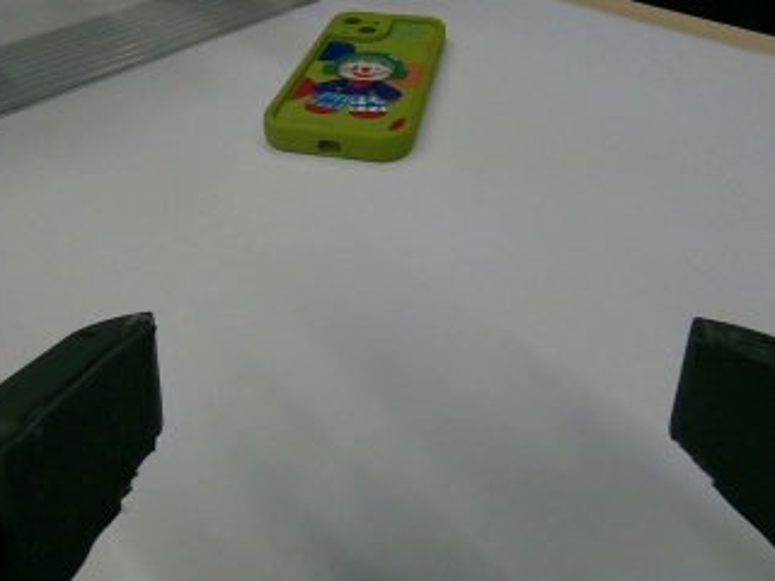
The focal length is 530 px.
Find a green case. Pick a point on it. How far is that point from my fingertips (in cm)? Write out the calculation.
Where the fingertips would meet: pixel (404, 321), depth ≈ 11.2 cm
Green case: pixel (352, 83), depth ≈ 28.7 cm
Ahead = object depth − fingertip depth = 28.7 − 11.2 = 17.5 cm
Right of the fingertips ≈ -1.5 cm
Down from the fingertips ≈ -12.0 cm
Distance = √(ahead² + right² + down²) = √(17.5² + (-1.5)² + (-12.0)²) = 21.3 cm
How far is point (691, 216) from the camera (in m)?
0.222
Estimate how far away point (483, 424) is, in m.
0.161
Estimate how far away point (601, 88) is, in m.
0.298
